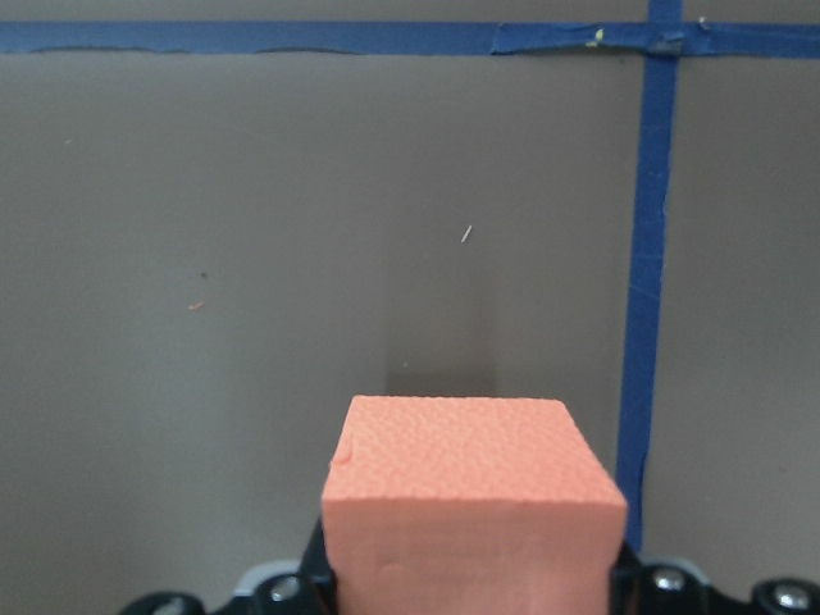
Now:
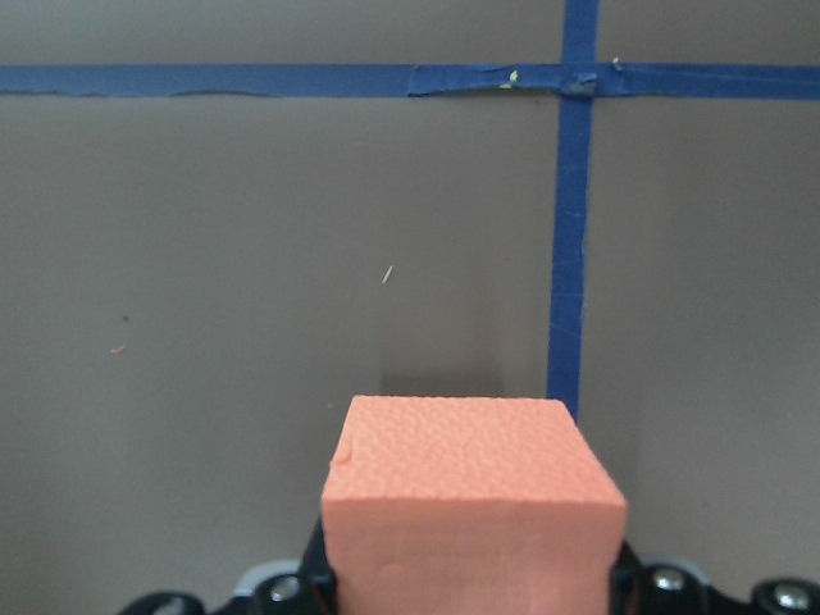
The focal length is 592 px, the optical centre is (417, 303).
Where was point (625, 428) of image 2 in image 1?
[703, 390]
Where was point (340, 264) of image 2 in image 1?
[420, 223]
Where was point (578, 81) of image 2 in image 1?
[664, 40]
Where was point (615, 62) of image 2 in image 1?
[702, 21]
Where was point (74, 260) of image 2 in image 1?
[156, 216]
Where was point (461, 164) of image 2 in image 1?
[544, 123]
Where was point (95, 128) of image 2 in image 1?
[178, 85]
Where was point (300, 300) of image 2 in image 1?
[379, 258]
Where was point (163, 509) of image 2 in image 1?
[239, 465]
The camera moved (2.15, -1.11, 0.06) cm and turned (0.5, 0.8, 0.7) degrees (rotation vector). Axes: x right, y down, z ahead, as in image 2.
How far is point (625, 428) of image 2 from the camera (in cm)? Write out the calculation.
In image 1: (703, 390)
Lens distortion: small
Corrected for the turn = (703, 390) rotated by (-0.5, -0.8, -0.7) degrees = (694, 391)
Disparity in x = 694 − 625 = 69 px
Pixels from centre = 694 − 417 = 277 px
Depth = (focal length × move right − pixels from centre × move ahead) / disparity = (592 × 2.15 − 277 × 0.06) / 69 = (1272.8 − 16.62) / 69 = 1256.18 / 69 = 18.2 cm
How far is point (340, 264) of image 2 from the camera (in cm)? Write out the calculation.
In image 1: (420, 223)
Lens distortion: small
Corrected for the turn = (420, 223) rotated by (-0.5, -0.8, -0.7) degrees = (411, 228)
Disparity in x = 411 − 340 = 71 px
Pixels from centre = 411 − 417 = -6 px
Depth = (focal length × move right − pixels from centre × move ahead) / disparity = (592 × 2.15 − (-6) × 0.06) / 71 = (1272.8 − (-0.36)) / 71 = 1273.16 / 71 = 17.9 cm
